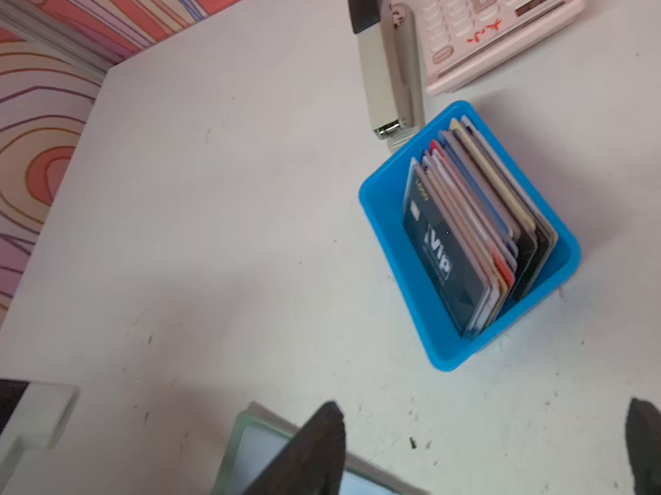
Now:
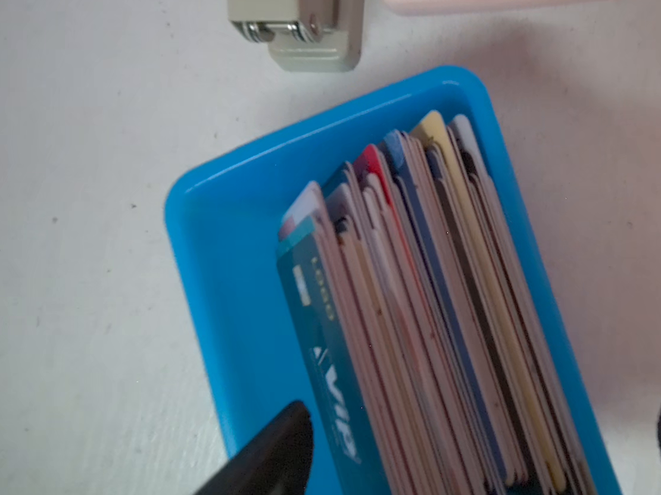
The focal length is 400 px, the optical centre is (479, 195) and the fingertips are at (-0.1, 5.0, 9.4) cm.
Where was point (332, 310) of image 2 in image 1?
[428, 197]
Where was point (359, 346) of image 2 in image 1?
[441, 206]
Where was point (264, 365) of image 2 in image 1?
[407, 254]
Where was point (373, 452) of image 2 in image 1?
[455, 246]
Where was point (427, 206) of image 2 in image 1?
[457, 151]
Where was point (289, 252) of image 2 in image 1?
[408, 197]
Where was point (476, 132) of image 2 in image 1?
[470, 119]
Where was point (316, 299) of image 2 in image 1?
[422, 206]
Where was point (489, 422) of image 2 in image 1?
[498, 214]
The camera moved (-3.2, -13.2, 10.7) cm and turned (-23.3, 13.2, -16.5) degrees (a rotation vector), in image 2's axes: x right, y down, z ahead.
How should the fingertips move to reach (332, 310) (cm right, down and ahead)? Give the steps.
In image 1: (428, 197)
Lens distortion: small
With the camera's turn undone = (428, 197) rotated by (23.3, -13.2, 16.5) degrees = (348, -11)
Disparity in y = -11 − 310 = -321 px
Pixels from centre = -11 − 195 = -206 px
Depth = (focal length × move down − pixels from centre × move ahead) ÷ disparity = (400 × (-13.2) − (-206) × 10.7) ÷ (-321) = (-5280 − (-2204.2)) ÷ (-321) = -3075.8 ÷ (-321) = 9.6 cm
Right of the camera ≈ -3.5 cm
Down from the camera ≈ 2.6 cm
From the fingertips = (right, down, depth) − fingertips = (-3.5, 2.6, 9.6) − (-0.1, 5.0, 9.4) = (-3.4, -2.4, 0.2) cm
Would the fingertips close on that exact spot? no
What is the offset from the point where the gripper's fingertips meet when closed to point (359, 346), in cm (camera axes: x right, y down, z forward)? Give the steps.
In image 1: (441, 206)
Lens distortion: small
With the camera's turn undone = (441, 206) rotated by (23.3, -13.2, 16.5) degrees = (361, 5)
Disparity in y = 5 − 346 = -341 px
Pixels from centre = 5 − 195 = -190 px
Depth = (focal length × move down − pixels from centre × move ahead) ÷ disparity = (400 × (-13.2) − (-190) × 10.7) ÷ (-341) = (-5280 − (-2033)) ÷ (-341) = -3247 ÷ (-341) = 9.5 cm
Right of the camera ≈ -2.8 cm
Down from the camera ≈ 3.4 cm
From the fingertips = (right, down, depth) − fingertips = (-2.8, 3.4, 9.5) − (-0.1, 5.0, 9.4) = (-2.7, -1.6, 0.1) cm
Would the fingertips close on that exact spot? maybe
